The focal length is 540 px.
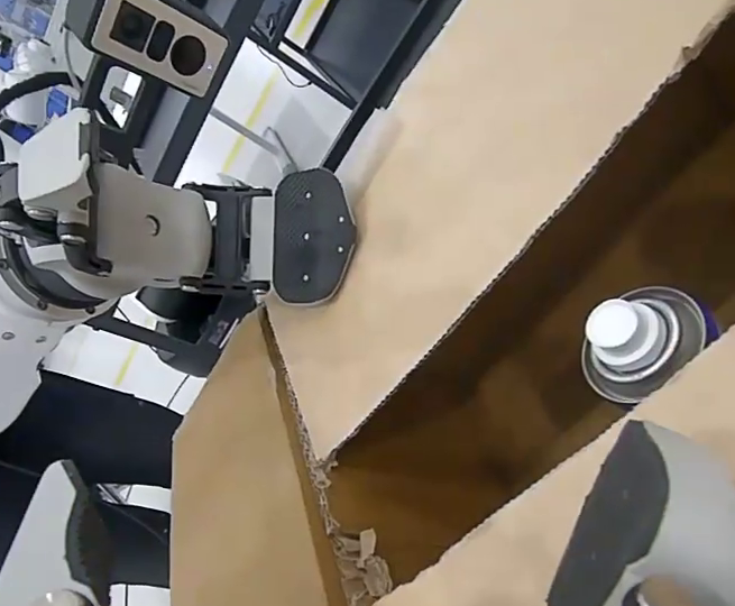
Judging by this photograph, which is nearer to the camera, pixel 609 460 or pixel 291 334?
pixel 609 460

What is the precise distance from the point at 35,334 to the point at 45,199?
0.173 meters

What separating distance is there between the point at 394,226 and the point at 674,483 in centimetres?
18.2

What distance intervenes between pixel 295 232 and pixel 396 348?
0.080m

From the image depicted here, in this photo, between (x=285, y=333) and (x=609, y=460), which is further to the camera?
(x=285, y=333)

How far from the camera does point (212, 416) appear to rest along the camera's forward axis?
297 millimetres

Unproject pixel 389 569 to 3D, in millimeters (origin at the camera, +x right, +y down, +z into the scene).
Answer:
(7, 104, 194)

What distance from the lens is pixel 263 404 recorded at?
0.255m

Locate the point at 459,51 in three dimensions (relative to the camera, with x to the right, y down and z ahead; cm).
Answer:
(3.7, -10.1, 24.0)

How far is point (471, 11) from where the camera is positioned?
0.785 ft

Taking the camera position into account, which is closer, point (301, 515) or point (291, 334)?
point (301, 515)

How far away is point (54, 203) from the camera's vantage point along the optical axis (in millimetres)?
196

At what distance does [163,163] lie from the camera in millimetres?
676

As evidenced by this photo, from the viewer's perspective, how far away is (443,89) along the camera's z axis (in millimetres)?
242

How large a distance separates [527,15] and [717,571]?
205 millimetres

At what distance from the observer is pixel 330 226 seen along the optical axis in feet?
0.849

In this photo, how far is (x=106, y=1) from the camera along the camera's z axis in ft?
0.827
